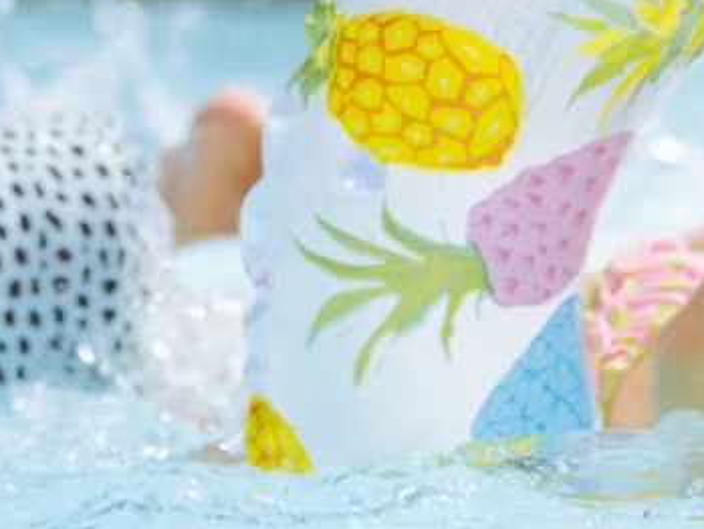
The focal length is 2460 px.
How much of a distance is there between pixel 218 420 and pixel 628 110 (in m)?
1.18

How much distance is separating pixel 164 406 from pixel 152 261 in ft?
0.86

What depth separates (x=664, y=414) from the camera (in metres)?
3.13

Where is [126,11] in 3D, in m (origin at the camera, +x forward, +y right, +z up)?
(13.36, -1.19, 1.35)

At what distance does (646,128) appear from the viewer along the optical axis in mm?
3219

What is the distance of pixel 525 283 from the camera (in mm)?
3144

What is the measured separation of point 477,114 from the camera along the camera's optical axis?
3012 mm

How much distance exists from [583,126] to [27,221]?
4.37ft

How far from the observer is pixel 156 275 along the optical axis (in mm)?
4307

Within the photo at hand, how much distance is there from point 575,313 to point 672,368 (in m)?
0.20

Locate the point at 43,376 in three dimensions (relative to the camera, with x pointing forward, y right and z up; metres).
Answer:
(4.17, -0.50, -0.18)

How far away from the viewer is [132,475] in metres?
3.27

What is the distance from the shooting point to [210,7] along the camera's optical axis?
1365 cm

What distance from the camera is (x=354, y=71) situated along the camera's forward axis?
2998mm

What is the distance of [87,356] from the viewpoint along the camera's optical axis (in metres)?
4.19

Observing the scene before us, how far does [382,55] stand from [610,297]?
0.71 meters

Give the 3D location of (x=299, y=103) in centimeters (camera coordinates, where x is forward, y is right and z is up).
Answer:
(305, -6, 20)
